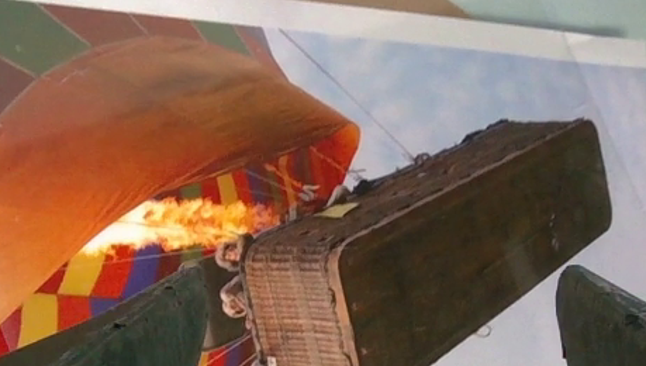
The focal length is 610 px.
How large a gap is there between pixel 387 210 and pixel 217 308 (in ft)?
0.301

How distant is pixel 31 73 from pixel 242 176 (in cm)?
10.5

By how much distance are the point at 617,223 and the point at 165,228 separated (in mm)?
225

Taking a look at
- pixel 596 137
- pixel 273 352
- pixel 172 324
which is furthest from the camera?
pixel 596 137

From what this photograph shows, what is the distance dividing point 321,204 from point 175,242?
0.069 meters

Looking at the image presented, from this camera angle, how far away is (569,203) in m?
0.301

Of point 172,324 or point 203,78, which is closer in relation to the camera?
point 172,324

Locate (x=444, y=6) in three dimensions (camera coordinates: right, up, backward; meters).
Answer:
(0.064, 0.092, -0.315)

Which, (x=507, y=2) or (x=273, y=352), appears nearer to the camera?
(x=273, y=352)

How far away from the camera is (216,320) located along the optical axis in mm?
279

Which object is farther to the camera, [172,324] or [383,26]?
[383,26]

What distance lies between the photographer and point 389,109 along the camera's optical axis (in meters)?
0.302

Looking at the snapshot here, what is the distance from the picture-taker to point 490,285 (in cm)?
29.1

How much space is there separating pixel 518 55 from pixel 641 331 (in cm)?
24.2

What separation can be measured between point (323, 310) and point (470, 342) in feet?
0.241

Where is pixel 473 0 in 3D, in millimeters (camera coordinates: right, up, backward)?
(81, 97, -320)

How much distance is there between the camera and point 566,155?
305 mm

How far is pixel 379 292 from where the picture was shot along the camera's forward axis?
286mm

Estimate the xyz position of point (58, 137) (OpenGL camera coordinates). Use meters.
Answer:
(-0.118, 0.020, -0.287)

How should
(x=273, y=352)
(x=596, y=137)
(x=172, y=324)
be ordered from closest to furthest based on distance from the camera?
(x=172, y=324)
(x=273, y=352)
(x=596, y=137)

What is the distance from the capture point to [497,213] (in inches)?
11.70

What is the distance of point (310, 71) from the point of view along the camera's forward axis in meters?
0.303

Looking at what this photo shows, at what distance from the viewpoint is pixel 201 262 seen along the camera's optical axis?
0.928 feet
